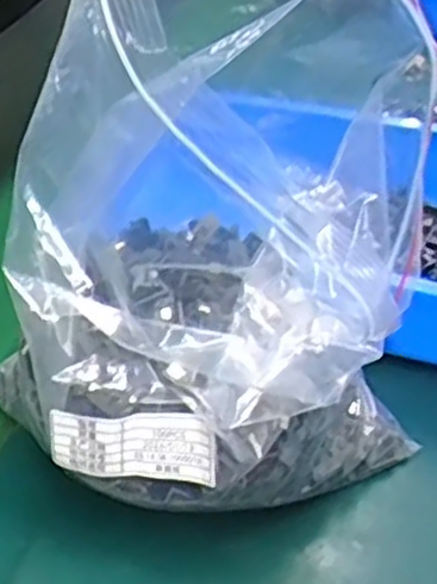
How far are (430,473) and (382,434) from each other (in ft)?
0.12

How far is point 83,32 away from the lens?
11.79 inches

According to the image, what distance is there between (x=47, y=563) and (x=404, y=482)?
0.654 feet

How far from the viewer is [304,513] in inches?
16.82

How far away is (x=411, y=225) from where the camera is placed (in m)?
0.35

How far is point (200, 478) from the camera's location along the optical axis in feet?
1.12

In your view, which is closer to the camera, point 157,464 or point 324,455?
point 157,464

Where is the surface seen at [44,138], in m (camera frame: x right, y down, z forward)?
(-0.067, -0.058, 0.315)

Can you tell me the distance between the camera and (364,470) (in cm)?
44.1

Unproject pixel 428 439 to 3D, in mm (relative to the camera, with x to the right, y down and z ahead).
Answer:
(118, 84, 470)

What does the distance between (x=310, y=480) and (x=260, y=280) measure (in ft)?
0.33

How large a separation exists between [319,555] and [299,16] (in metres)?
0.25

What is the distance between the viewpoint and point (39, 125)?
12.39 inches

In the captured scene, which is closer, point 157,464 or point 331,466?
point 157,464

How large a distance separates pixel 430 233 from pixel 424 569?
27.1 centimetres

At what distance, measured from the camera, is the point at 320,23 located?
0.34m

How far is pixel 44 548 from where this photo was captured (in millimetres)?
389

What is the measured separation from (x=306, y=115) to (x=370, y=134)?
0.110 ft

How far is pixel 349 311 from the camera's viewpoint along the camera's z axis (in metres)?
0.36

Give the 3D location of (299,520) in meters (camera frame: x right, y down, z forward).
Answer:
(0.042, 0.119, 0.424)

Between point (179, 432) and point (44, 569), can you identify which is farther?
point (44, 569)
